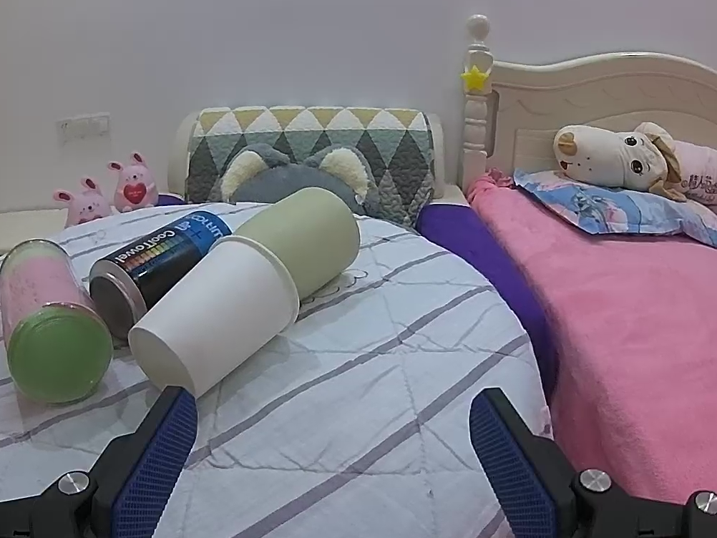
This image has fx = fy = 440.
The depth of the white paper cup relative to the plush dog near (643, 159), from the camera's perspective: closer.
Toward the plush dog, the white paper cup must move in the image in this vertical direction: up.
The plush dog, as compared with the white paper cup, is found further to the right in the image.
